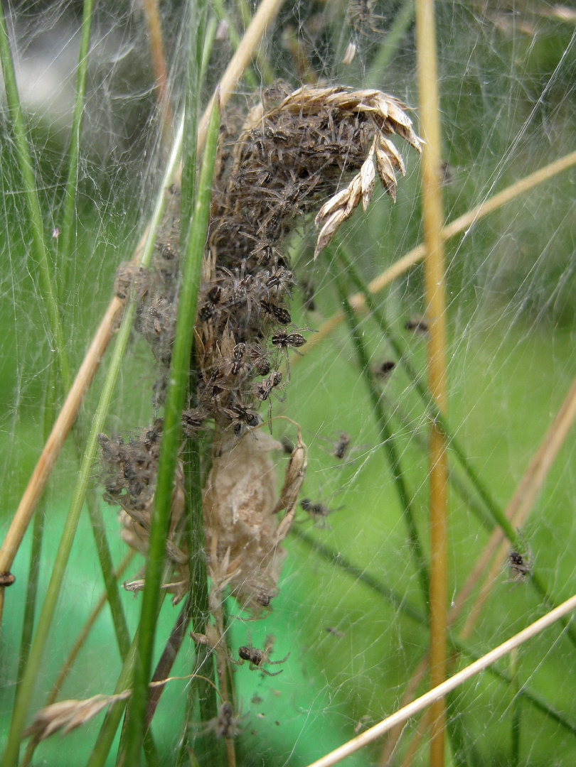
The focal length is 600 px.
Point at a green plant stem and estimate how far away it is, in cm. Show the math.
Location: (386, 443)
Opposite edges: (338, 278), (425, 602)
Size in pixels = √((425 - 338)² + (602 - 278)²) = 335 px
Actual size ≈ 3.7 cm
Depth = focal length · actual size / size in pixels = 600 · 3.7 / 335 = 6.6 cm
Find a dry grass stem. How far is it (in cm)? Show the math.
Location: (82, 710)
Opposite edges: (22, 733), (210, 680)
Size in pixels = √((210 - 22)² + (733 - 680)²) = 195 px
Actual size ≈ 1.7 cm
Depth = focal length · actual size / size in pixels = 600 · 1.7 / 195 = 5.2 cm
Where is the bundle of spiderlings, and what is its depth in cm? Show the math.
Location: (256, 305)
Opposite edges: (179, 550), (313, 89)
Size in pixels = √((313 - 179)² + (550 - 89)²) = 480 px
Actual size ≈ 4.2 cm
Depth = focal length · actual size / size in pixels = 600 · 4.2 / 480 = 5.2 cm
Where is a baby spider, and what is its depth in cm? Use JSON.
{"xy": [259, 658], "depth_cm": 5.7}
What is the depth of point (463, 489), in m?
0.070
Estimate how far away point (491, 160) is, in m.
0.071
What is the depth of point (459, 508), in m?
0.070
